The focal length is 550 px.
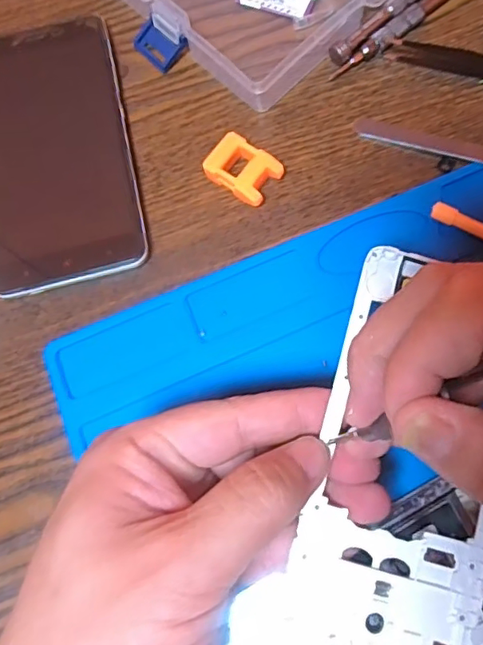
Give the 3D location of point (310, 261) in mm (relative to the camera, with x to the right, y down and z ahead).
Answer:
(34, -30, 265)

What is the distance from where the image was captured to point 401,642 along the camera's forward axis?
0.19m

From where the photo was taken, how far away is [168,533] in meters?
0.16

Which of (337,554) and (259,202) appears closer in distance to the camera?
(337,554)

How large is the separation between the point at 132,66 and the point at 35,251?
117 mm

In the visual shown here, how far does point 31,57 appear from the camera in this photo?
29.9 cm

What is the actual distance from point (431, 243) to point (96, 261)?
161 mm

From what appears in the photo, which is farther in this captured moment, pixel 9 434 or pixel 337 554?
pixel 9 434

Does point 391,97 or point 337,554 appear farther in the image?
point 391,97

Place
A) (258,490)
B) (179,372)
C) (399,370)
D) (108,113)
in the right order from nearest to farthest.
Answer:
(399,370), (258,490), (179,372), (108,113)

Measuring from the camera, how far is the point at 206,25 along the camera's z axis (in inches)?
11.66

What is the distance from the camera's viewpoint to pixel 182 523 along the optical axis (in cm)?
16.7

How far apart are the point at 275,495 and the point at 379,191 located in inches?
6.41

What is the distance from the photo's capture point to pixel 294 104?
285mm

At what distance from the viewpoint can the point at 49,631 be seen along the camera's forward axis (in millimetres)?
158

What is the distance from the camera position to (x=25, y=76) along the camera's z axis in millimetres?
297

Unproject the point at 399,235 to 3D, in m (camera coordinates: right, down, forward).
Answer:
(0.077, -0.042, 0.260)

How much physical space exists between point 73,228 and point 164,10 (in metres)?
0.13

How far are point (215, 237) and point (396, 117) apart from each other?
114 millimetres

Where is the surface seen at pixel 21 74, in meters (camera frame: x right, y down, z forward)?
(-0.117, -0.133, 0.298)

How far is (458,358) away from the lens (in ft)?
0.43

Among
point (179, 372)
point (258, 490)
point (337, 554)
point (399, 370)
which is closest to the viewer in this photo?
point (399, 370)

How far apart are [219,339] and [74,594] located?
0.12 meters
